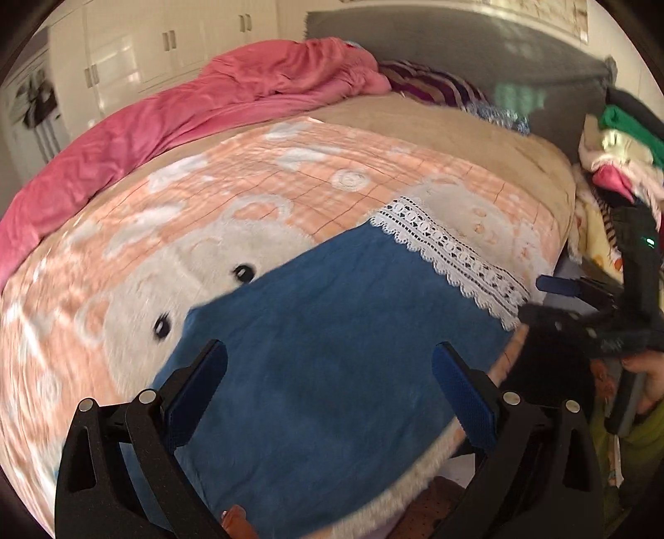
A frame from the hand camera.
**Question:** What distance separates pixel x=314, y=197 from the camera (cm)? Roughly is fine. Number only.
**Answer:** 37

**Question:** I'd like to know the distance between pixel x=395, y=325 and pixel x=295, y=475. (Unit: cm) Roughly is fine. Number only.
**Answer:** 15

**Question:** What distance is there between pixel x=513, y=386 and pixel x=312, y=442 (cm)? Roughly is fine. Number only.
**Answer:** 21

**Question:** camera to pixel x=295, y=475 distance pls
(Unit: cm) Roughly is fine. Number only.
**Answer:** 14

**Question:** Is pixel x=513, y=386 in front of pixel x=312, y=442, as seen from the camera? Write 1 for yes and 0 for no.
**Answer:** 0

